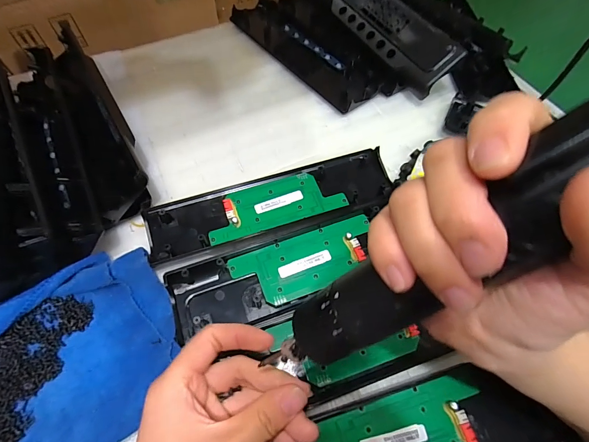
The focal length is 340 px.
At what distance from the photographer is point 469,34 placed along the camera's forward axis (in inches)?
16.12

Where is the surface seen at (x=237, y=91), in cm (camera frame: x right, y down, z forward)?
(-7.3, -16.6, 43.0)

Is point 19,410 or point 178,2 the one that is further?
point 178,2

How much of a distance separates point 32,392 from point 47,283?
8.2cm

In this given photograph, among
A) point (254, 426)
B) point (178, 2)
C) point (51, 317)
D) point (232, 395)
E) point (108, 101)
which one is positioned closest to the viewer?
point (254, 426)

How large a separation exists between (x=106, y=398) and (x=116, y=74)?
1.260 feet

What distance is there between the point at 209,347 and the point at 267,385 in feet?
0.14

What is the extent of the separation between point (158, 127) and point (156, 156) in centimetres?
4.6

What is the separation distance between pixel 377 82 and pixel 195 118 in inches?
8.92

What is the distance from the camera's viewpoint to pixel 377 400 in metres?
0.26

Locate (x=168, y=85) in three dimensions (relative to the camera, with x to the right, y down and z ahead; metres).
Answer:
(-0.164, -0.177, 0.437)

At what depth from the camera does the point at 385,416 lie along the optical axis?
0.26 m

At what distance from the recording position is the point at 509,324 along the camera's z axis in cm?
13.6

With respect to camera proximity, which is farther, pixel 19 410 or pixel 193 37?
pixel 193 37

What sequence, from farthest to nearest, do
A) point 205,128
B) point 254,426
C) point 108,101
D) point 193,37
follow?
point 193,37 → point 205,128 → point 108,101 → point 254,426

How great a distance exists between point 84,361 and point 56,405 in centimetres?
3.2

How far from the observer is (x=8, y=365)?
10.73 inches

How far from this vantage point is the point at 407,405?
0.26 meters

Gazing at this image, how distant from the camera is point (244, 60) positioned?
0.45 meters

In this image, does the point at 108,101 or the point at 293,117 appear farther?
the point at 293,117

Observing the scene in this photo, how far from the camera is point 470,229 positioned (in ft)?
0.36

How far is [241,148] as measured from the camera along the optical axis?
0.39 meters

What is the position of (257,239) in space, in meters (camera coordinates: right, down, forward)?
(-0.035, 0.017, 0.322)
